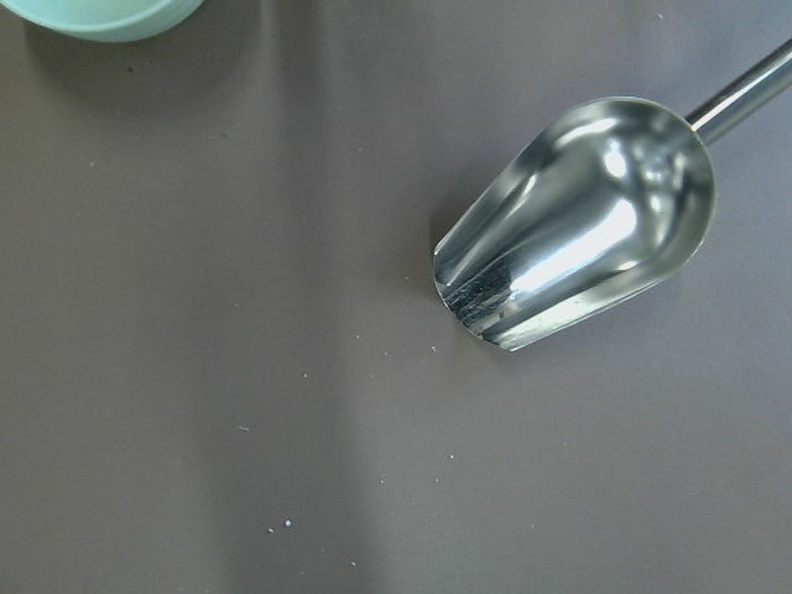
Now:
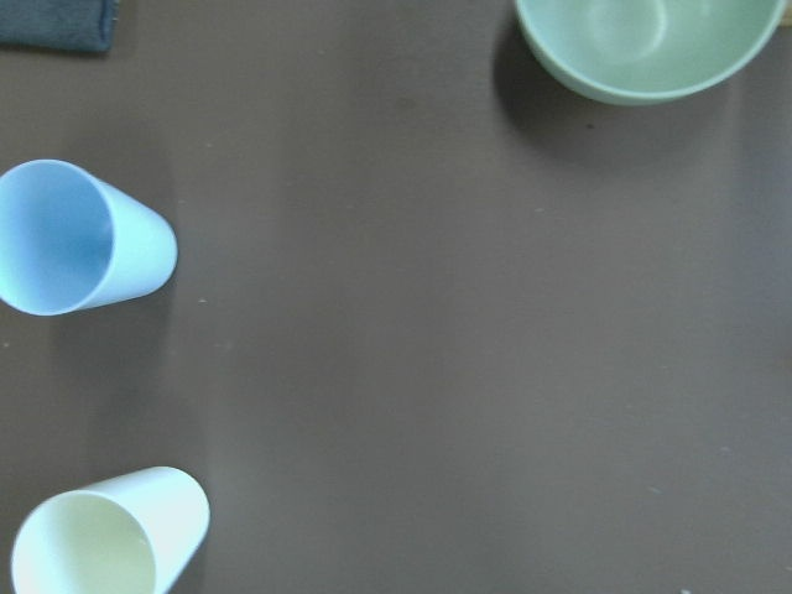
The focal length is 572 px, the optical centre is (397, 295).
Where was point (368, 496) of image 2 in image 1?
out of view
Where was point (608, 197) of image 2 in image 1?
[159, 140]
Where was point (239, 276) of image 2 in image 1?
out of view
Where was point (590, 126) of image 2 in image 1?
[130, 70]
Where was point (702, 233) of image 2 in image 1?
[256, 162]
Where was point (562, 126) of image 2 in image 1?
[102, 74]
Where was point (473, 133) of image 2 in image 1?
[15, 94]
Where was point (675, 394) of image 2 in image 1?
[256, 328]
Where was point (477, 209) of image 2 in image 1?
[32, 173]
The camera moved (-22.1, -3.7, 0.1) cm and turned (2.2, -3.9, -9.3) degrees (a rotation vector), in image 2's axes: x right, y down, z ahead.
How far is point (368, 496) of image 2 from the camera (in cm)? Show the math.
In image 1: out of view, so can't triangulate
Depth ~ 34.5 cm
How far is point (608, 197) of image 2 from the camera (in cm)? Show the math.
In image 1: (159, 140)
Lens distortion: small
Corrected for the turn = (159, 140) rotated by (-2.2, 3.9, 9.3) degrees = (231, 135)
Disparity in x = 231 - 608 = -377 px
Pixels from centre = 231 - 397 = -166 px
Depth = (focal length * move right - pixels from centre * move ahead) / disparity = (572 * (-22.1) - (-166) * 0.1) / (-377) = (-12641.2 - (-16.6)) / (-377) = -12624.6 / (-377) = 33.5 cm
